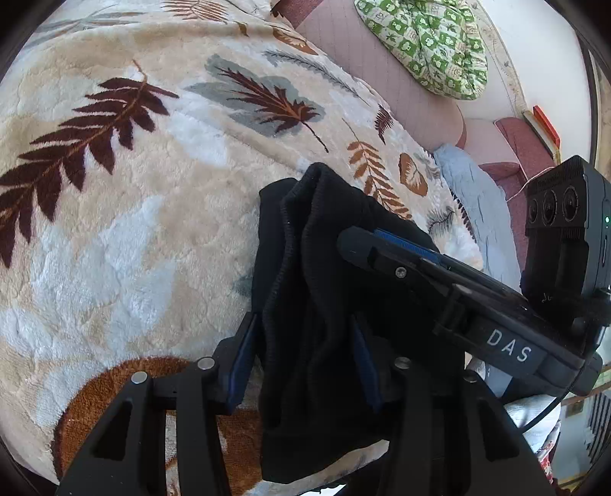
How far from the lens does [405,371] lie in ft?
0.229

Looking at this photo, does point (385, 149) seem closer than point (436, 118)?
Yes

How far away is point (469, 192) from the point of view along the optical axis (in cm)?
51.9

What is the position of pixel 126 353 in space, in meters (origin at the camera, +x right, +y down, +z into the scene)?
(-0.075, 0.041, 0.071)

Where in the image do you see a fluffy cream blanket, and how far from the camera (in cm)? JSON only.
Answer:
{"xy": [134, 229], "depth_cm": 8.8}

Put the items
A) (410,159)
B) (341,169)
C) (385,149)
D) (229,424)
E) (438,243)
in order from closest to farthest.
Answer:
(229,424) < (341,169) < (385,149) < (438,243) < (410,159)

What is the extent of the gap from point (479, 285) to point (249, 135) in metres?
0.168

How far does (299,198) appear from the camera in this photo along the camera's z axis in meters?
0.113

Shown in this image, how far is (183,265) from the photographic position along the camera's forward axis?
0.101 m

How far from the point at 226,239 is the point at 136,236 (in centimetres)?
4.8

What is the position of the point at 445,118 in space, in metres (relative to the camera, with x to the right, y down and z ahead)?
(0.442, -0.432, 0.543)

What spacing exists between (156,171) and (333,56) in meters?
0.555

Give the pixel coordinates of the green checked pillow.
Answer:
(428, 46)

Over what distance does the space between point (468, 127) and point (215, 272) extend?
3.655 ft

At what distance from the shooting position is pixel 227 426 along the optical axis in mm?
90

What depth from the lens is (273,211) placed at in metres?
0.126

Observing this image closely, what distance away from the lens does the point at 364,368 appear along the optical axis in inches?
3.26

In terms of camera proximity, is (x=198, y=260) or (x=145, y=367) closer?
(x=145, y=367)

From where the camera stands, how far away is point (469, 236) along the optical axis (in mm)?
440
